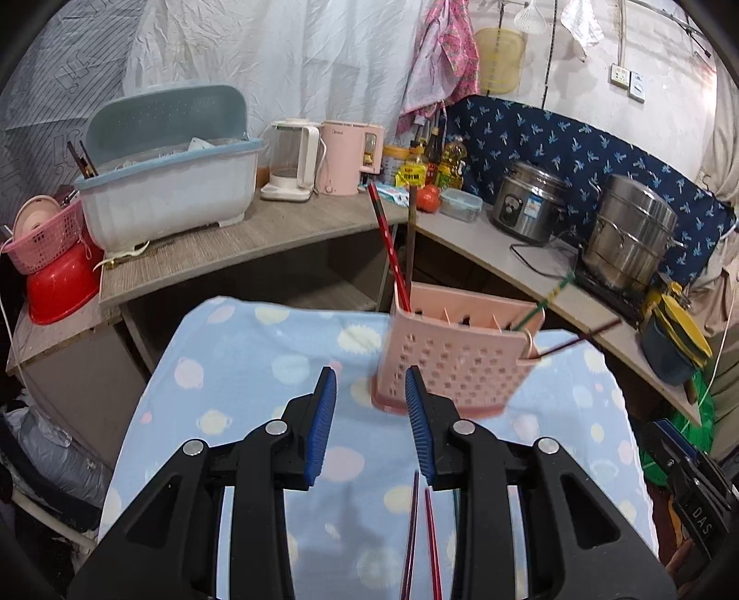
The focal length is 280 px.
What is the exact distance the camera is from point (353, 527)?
0.211 m

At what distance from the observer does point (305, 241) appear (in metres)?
0.563

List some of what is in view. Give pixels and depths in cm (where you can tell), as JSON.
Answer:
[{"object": "steel pot", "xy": [632, 230]}, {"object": "blue spotted cloth", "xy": [259, 365], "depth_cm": 34.2}, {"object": "pink perforated utensil holder", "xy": [457, 359], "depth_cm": 27.1}, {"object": "rice cooker", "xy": [526, 202], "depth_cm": 79.4}, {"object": "counter", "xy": [286, 230], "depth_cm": 57.4}, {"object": "dish drainer box", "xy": [170, 184], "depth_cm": 39.0}]

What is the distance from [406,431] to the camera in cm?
30.8

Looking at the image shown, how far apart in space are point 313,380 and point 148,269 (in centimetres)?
35.8

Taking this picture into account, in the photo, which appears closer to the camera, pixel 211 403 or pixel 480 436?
pixel 480 436

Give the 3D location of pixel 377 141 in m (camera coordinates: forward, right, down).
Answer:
(0.756, 0.022, -0.471)

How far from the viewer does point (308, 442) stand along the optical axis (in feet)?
0.242

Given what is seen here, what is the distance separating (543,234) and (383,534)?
99.1 centimetres

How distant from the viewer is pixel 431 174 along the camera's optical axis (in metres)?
1.038

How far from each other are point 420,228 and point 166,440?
2.503ft

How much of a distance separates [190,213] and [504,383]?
60.0 centimetres

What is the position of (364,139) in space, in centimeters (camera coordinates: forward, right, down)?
(75.2, -1.7, -47.7)

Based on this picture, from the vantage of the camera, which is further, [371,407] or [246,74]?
[246,74]

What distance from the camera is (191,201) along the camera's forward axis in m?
0.444

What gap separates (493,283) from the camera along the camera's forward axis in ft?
2.519

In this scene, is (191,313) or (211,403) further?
(191,313)

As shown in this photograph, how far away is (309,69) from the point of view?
0.674 meters
